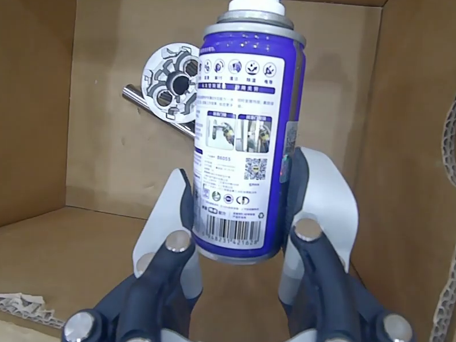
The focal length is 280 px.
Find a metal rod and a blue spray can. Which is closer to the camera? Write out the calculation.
Metal rod: pixel (133, 94), depth ~ 25.1 cm
Blue spray can: pixel (244, 142), depth ~ 9.8 cm
Compare the depths: 9.8 < 25.1
Answer: blue spray can
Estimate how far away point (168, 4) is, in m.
0.250
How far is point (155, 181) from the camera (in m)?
0.271
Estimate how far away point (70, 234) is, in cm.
23.2
